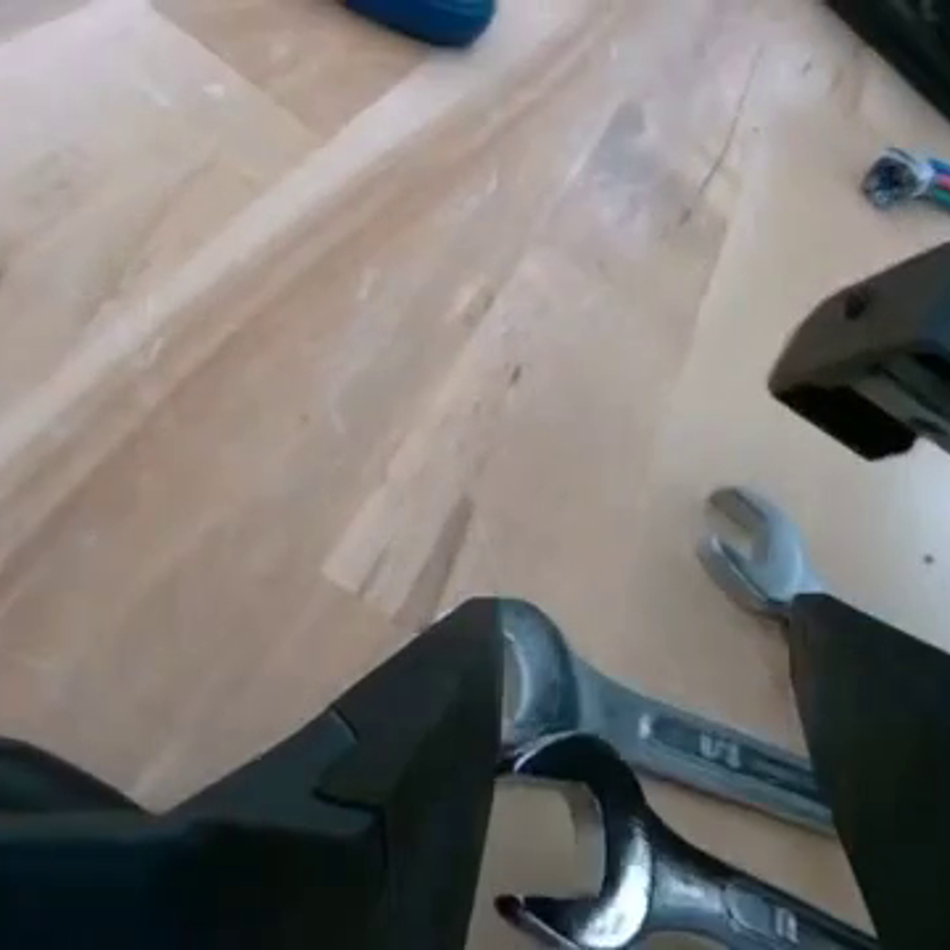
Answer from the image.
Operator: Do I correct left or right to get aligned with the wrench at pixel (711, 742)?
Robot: Right, judging by the image.
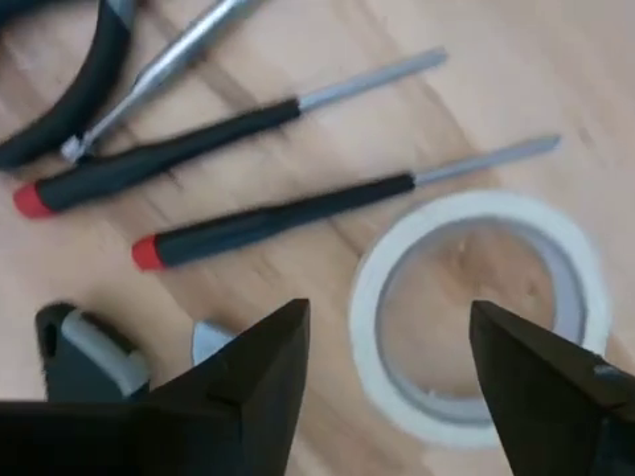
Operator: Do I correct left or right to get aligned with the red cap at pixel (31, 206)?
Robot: Left, judging by the image.
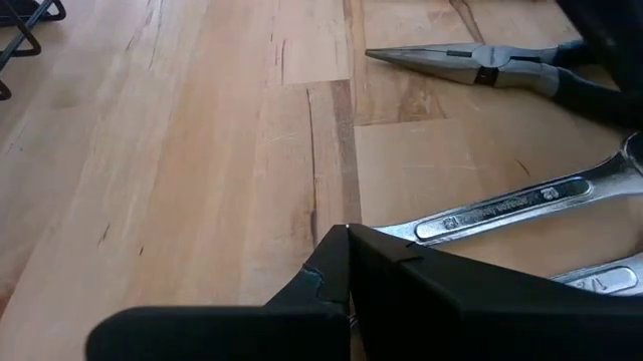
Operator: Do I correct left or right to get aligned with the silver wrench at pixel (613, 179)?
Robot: Right, judging by the image.
